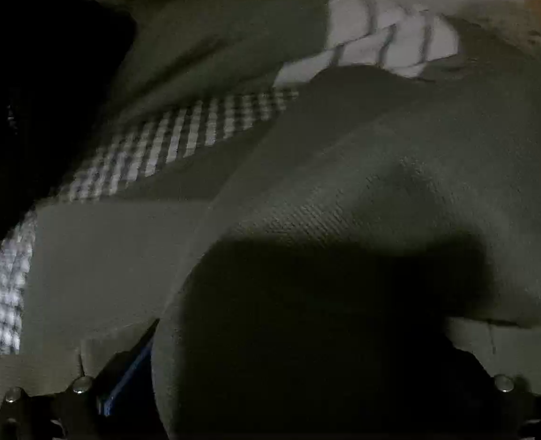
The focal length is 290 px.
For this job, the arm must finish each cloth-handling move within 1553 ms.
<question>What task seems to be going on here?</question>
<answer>The gripper seems to be handling a piece of dark cloth, perhaps to pick it up or fold it.</answer>
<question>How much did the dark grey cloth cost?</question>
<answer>The photo can't show what the cloth cost, so I can't tell.</answer>
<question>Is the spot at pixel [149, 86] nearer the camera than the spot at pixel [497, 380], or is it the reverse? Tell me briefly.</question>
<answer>The spot at pixel [497, 380] is in front.</answer>
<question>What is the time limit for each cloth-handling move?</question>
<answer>Each cloth-handling move must finish within 1553 ms.</answer>
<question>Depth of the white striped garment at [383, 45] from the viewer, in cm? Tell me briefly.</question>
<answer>That's 26.0 cm.</answer>
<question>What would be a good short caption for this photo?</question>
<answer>Dark grey cloth bunched up close to the camera, with patterned fabric behind it.</answer>
